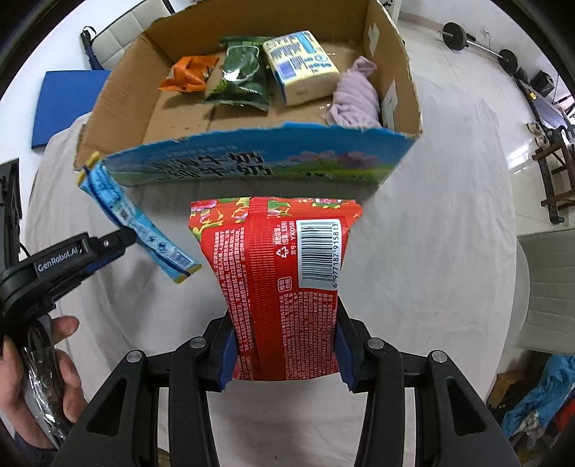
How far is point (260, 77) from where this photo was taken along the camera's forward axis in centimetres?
21.6

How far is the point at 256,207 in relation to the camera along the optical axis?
9.2 centimetres

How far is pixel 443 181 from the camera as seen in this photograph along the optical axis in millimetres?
226

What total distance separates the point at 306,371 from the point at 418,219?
213 millimetres

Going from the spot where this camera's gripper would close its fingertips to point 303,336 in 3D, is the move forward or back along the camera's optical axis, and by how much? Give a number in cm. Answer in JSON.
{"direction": "back", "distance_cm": 3.7}

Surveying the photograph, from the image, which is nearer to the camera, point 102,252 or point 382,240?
point 102,252

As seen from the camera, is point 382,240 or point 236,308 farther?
point 382,240

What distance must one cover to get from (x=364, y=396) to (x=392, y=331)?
101 millimetres

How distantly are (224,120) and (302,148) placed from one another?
6.70 inches

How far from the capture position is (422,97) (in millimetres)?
235

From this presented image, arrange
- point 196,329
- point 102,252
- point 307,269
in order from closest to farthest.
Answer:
point 307,269 < point 102,252 < point 196,329

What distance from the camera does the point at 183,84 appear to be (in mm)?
220

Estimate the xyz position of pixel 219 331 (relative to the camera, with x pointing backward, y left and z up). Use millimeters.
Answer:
(-84, 29, -37)

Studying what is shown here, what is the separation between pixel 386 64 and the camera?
16.0 cm

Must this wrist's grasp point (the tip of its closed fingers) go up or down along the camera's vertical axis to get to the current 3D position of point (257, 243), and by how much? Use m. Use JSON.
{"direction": "up", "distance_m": 0.036}

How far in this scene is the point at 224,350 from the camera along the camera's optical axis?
7.4cm

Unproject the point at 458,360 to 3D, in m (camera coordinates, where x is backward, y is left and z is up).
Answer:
(-0.209, -0.244, -0.169)

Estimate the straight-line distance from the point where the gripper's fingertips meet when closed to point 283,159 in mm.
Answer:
118

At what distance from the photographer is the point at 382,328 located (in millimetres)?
223

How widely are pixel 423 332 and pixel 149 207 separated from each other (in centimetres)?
39.2

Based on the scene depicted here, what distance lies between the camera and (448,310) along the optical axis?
216 mm

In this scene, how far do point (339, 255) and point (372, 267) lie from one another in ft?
0.541

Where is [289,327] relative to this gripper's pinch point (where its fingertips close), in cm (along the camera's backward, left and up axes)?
(3.9, 0.1, 0.0)

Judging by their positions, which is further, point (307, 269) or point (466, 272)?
point (466, 272)

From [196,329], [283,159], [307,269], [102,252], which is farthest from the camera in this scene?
[196,329]

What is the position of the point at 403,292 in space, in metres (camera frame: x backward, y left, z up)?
(-0.223, -0.131, -0.057)

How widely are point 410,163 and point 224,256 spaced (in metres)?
0.254
